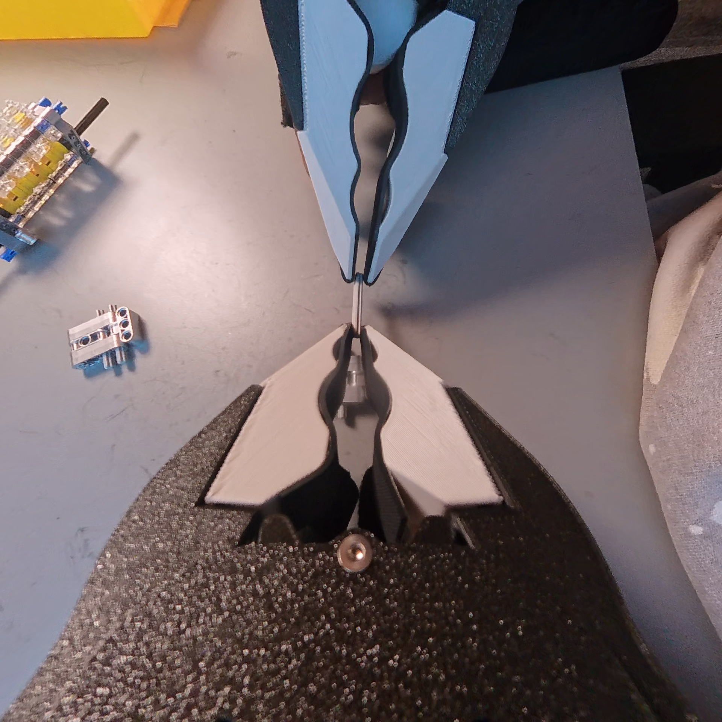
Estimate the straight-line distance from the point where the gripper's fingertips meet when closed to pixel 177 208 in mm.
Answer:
161

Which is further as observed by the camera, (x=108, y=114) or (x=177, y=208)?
(x=108, y=114)

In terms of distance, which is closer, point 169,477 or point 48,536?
point 169,477

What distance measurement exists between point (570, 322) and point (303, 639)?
0.173m

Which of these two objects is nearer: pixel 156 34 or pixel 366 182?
pixel 366 182

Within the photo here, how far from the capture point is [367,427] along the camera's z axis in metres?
0.152

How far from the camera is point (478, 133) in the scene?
7.78 inches

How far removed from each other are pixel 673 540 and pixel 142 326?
275 millimetres

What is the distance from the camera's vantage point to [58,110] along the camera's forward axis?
0.631 ft

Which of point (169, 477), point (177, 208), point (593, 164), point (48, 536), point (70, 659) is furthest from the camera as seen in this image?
point (177, 208)

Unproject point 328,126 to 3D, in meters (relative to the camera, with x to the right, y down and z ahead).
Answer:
(-0.013, -0.093, 0.121)

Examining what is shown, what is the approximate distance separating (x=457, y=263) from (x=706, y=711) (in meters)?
0.205

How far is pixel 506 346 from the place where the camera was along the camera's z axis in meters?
0.156

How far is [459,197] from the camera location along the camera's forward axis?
185 millimetres

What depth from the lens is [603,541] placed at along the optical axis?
128 mm

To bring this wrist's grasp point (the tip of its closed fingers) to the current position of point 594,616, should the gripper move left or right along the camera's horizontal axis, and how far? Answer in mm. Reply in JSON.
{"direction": "right", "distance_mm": 37}

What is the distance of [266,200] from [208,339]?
0.100 metres

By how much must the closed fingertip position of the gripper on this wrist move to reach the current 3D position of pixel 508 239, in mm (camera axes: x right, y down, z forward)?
(84, -55, 21)

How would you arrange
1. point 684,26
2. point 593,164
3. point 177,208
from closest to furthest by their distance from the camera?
point 593,164 < point 177,208 < point 684,26

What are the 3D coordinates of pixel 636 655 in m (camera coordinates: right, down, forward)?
(0.040, 0.043, 0.045)

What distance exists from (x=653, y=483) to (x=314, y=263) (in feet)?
0.650

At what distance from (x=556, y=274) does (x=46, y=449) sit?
0.293 m

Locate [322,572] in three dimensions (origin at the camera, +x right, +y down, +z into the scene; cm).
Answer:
(-0.6, 3.5, 4.9)

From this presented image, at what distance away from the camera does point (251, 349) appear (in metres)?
0.170

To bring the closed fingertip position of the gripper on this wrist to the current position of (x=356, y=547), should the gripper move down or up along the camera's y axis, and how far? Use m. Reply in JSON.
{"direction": "down", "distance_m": 0.048}

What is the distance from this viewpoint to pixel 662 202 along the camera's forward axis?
0.632 feet

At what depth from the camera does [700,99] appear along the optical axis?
23.1 cm
